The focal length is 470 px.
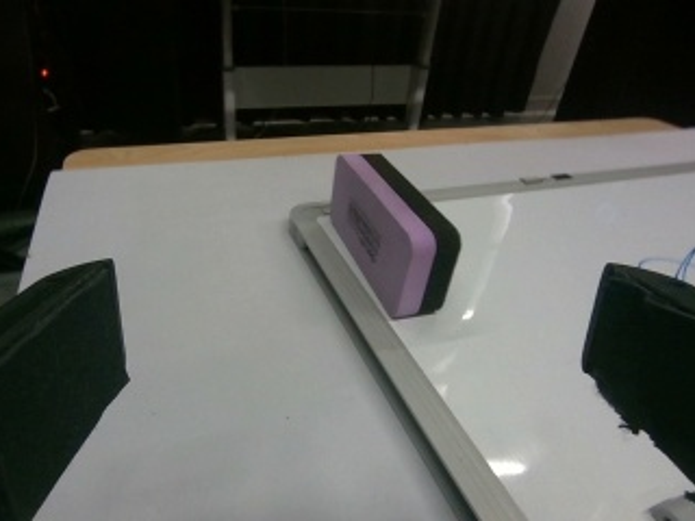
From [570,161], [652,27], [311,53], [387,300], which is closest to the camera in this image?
[387,300]

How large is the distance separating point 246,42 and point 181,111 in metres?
0.349

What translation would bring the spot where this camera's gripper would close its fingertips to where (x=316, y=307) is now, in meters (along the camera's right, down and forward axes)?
(-0.018, 0.019, 0.153)

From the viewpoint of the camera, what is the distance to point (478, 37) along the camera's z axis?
2.278 metres

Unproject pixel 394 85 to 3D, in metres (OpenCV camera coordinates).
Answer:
(0.185, -0.707, 1.925)

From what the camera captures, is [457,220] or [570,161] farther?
[570,161]

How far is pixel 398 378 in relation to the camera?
216 mm

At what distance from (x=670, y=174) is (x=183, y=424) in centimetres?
48.1

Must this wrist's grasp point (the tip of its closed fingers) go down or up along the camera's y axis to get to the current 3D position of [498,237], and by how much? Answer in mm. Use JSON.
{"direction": "up", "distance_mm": 23}

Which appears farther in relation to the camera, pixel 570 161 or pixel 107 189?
pixel 570 161

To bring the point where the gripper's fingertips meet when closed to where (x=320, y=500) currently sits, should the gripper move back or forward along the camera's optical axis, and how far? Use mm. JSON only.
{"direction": "forward", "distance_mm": 63}

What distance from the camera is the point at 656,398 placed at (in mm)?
79

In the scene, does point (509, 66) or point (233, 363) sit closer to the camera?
point (233, 363)

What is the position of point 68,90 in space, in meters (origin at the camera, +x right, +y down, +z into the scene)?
(-0.996, -0.609, 1.596)

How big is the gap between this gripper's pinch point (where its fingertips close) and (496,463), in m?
0.122

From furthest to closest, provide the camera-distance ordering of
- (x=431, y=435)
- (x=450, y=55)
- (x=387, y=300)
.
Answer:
(x=450, y=55), (x=387, y=300), (x=431, y=435)

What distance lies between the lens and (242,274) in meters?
0.284

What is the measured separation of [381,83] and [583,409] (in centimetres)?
185.2

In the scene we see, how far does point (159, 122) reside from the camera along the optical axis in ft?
5.341

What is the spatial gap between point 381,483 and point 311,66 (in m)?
1.811

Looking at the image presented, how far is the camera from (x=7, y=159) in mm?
1189

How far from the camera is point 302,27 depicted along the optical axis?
175.0cm

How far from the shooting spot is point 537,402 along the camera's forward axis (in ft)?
0.721

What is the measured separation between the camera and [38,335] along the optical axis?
6.2cm

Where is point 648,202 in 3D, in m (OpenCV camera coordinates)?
(0.247, -0.048, 0.408)

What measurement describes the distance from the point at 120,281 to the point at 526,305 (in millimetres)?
235

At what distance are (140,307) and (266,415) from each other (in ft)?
0.330
